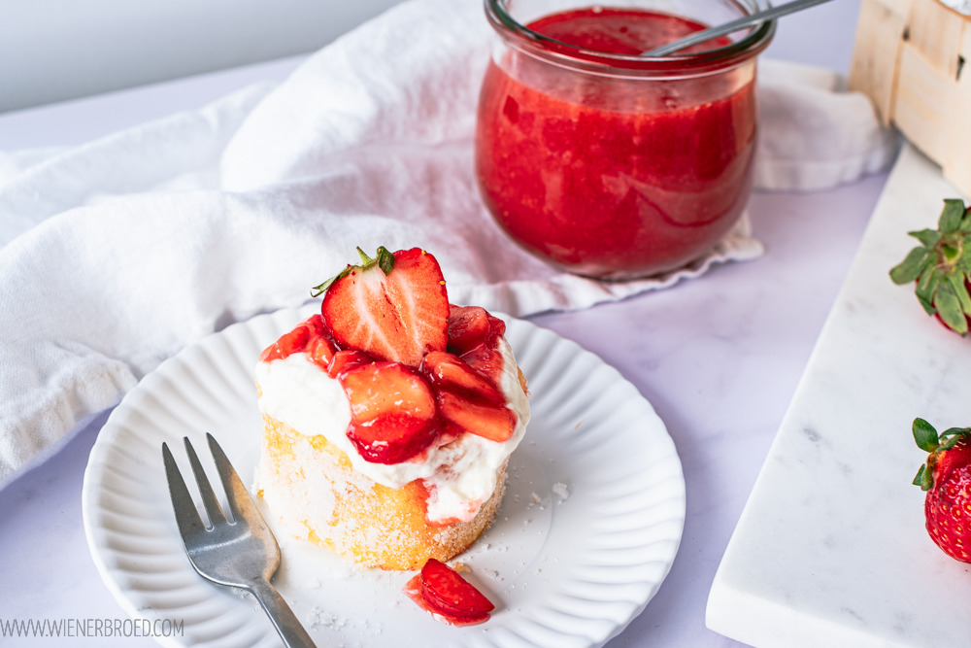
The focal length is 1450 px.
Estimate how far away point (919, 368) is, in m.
0.433
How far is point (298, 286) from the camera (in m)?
0.461
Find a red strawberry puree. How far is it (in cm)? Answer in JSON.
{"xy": [614, 149], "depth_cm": 44.1}
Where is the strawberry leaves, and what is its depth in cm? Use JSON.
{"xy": [366, 263], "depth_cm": 37.0}
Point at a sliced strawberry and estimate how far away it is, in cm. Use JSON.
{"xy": [389, 306], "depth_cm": 36.7}
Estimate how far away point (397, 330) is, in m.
0.366
